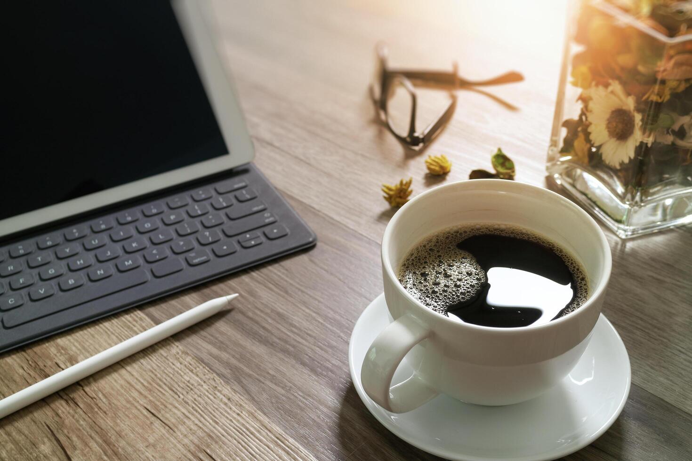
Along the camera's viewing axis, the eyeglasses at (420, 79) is 69.2cm out.
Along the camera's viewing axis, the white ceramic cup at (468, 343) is 38.5cm out.
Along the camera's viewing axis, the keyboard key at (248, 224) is 54.1cm out.
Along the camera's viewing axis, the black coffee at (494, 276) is 43.9cm out.
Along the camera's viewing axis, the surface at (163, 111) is 56.6cm out.
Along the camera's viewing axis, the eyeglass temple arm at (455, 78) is 68.1cm out.
